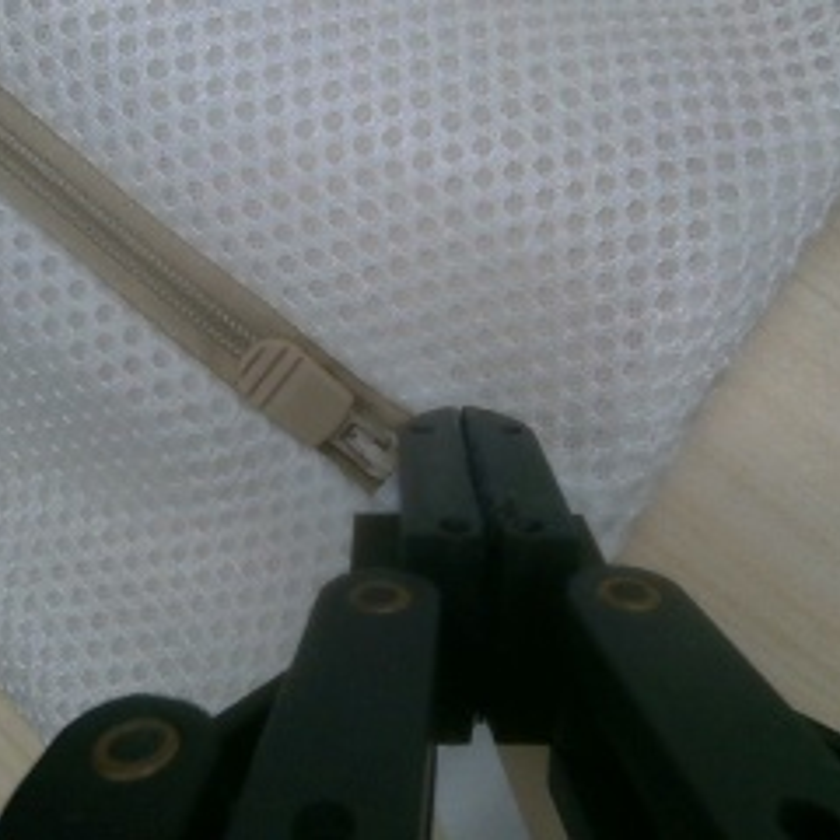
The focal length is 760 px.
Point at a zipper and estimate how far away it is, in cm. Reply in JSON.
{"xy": [334, 411], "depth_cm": 11.0}
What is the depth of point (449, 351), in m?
0.109
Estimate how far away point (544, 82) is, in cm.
11.0
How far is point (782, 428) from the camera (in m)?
0.107
